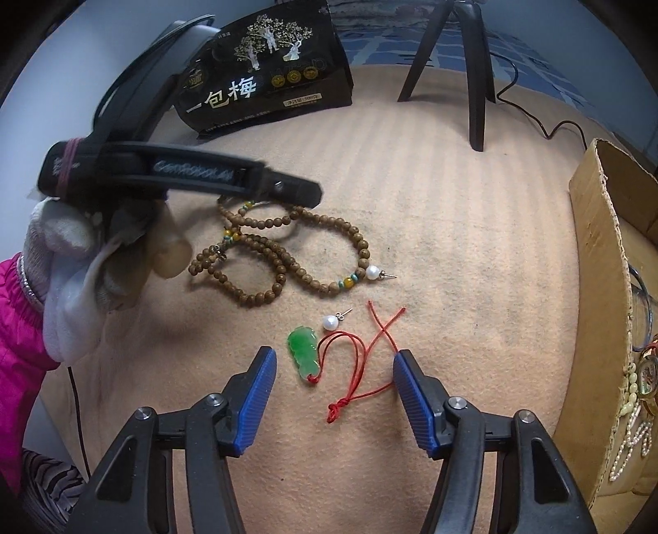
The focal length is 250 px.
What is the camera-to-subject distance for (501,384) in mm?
108

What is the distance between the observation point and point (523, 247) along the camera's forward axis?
0.135 m

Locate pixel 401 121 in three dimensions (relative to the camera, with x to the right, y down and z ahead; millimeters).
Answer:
(74, -169, 215)

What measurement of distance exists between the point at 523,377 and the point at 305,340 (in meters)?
0.131

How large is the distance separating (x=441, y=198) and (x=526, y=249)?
7.2 centimetres

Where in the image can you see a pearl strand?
(630, 439)

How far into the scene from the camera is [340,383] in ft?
0.432

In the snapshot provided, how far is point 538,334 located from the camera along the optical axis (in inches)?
4.40

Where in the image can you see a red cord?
[362, 349]

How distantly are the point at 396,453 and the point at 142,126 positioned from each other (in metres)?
0.207

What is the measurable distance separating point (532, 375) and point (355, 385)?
0.345 ft

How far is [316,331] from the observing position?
0.147 metres

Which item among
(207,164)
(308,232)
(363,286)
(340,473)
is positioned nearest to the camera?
(207,164)

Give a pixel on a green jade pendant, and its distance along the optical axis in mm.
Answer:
(303, 353), 141 mm

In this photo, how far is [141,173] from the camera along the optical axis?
0.073m

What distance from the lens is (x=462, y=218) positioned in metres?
0.155

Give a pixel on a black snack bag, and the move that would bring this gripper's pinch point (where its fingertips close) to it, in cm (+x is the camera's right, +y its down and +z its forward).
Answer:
[267, 86], offset (-7.6, -27.3, 9.7)

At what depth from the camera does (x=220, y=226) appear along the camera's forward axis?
0.206 metres

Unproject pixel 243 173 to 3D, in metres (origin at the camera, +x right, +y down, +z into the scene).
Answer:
(-0.038, -0.049, 0.099)

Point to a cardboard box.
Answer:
(596, 288)

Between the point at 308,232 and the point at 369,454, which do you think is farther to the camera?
the point at 308,232

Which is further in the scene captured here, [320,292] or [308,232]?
[308,232]
